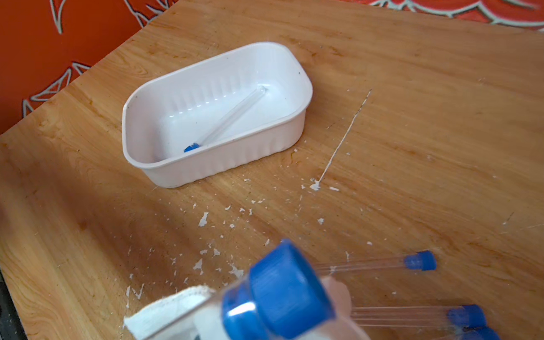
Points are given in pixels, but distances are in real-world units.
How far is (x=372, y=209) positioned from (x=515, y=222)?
0.12 meters

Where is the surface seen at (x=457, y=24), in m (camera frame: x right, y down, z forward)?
(0.272, -0.204, 0.509)

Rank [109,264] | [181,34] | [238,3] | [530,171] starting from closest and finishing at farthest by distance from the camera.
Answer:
[109,264] < [530,171] < [181,34] < [238,3]

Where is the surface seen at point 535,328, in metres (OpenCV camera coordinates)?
(0.202, 0.119, 0.265)

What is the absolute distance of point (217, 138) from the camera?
16.17 inches

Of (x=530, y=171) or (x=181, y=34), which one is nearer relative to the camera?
(x=530, y=171)

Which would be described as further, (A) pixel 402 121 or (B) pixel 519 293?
(A) pixel 402 121

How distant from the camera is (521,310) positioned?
0.27m

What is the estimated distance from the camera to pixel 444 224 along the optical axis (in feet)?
1.05

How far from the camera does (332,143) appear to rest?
393 mm

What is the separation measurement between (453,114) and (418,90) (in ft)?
0.18

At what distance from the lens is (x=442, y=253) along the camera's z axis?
303mm

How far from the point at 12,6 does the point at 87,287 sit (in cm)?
54.7

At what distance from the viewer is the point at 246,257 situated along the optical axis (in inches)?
12.10

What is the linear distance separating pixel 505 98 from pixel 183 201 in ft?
1.36

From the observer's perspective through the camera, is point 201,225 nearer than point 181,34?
Yes

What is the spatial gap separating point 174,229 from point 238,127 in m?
0.17

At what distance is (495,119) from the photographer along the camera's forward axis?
0.39m

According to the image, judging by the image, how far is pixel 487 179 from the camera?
34.8 cm

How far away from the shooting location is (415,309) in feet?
0.90

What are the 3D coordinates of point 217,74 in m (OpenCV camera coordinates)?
(-0.088, -0.137, 0.436)

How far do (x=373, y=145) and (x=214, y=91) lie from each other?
243 mm

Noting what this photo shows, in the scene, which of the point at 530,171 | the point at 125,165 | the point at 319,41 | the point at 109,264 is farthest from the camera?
the point at 319,41
